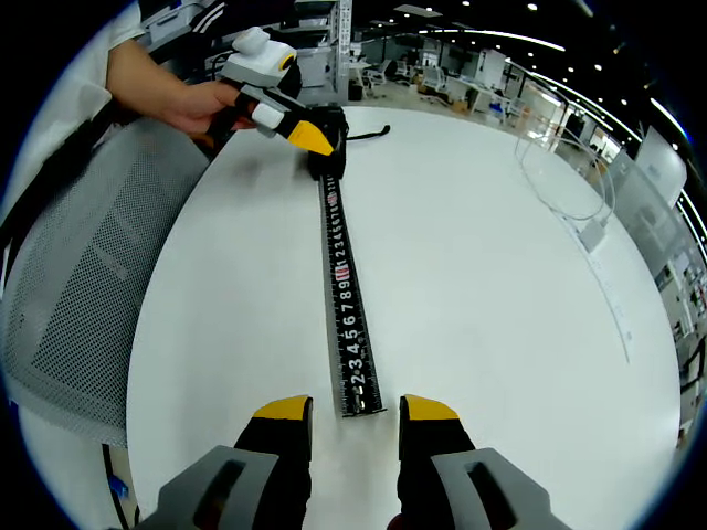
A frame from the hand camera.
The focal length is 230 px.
[request] how far the spot at pixel x=281, y=148 from the spot at pixel x=292, y=282
I need it in millimetres. Leave out the unit.
[reply] 274
[request] how far the spot at pixel x=230, y=215 from the spot at pixel x=531, y=424
I need it in millimetres. Leave out the unit.
[reply] 357
[request] how far the spot at pixel x=373, y=480 from the spot at pixel x=222, y=189
I need it in millimetres. Leave out the unit.
[reply] 350
[request] Compared with the spot at pixel x=531, y=424, is the spot at pixel x=509, y=306 farther from the camera?
[reply] Yes.
[request] Of the spot at pixel x=373, y=480 and the spot at pixel x=281, y=148, which lies nearer to the camera?
[reply] spot at pixel x=373, y=480
[request] How far away from the viewer does the spot at pixel x=222, y=189 sit (millimetres)? Leave out the unit.
[reply] 262
